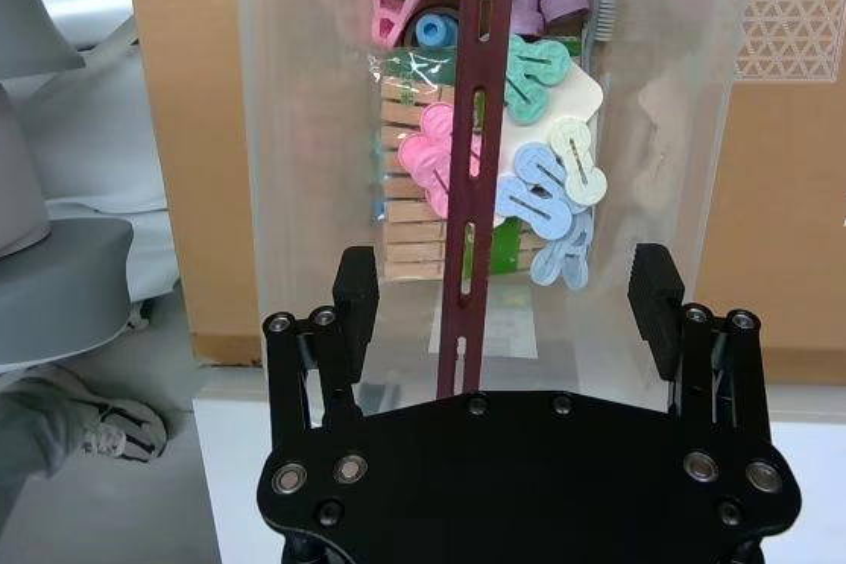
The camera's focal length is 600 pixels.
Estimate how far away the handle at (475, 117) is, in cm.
21.2
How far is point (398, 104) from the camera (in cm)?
34.9
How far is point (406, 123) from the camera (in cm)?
35.4
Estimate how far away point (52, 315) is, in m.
0.407
